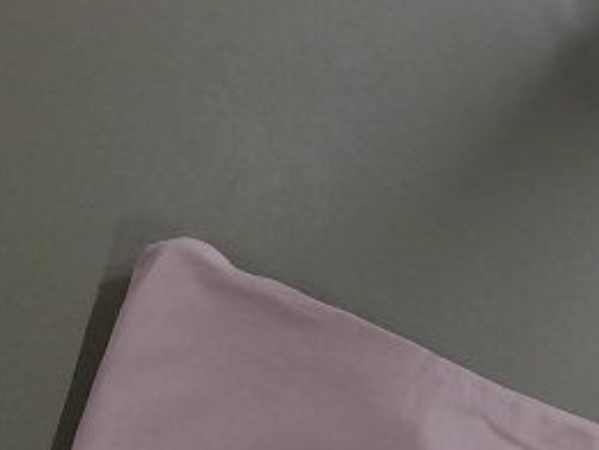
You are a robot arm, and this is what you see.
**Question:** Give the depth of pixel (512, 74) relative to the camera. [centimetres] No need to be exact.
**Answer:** 45 centimeters

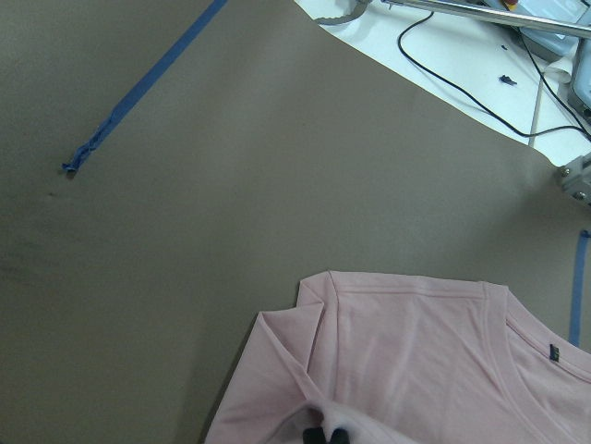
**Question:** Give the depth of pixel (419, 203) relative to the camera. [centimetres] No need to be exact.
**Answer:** 36 centimeters

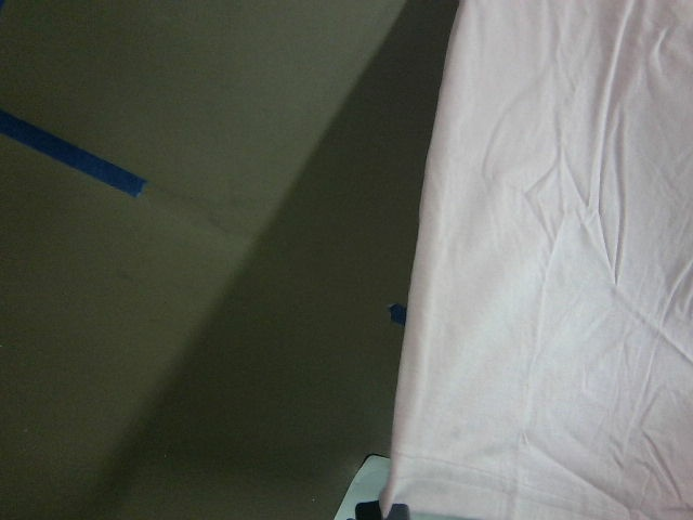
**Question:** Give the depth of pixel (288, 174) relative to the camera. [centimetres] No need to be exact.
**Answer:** 26 centimeters

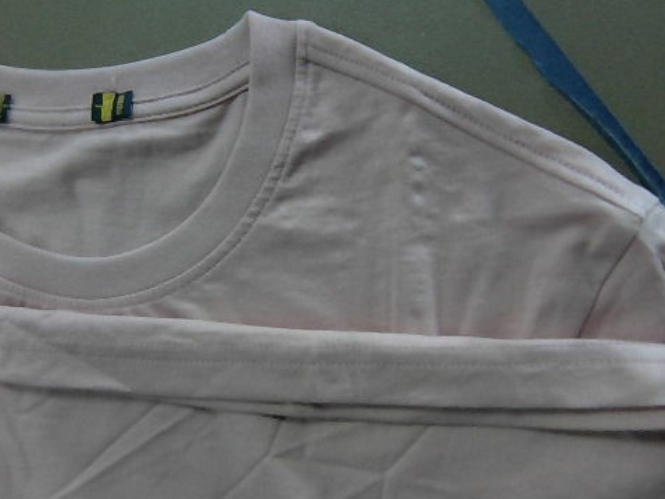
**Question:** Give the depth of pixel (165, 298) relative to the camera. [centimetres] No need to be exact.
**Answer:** 25 centimeters

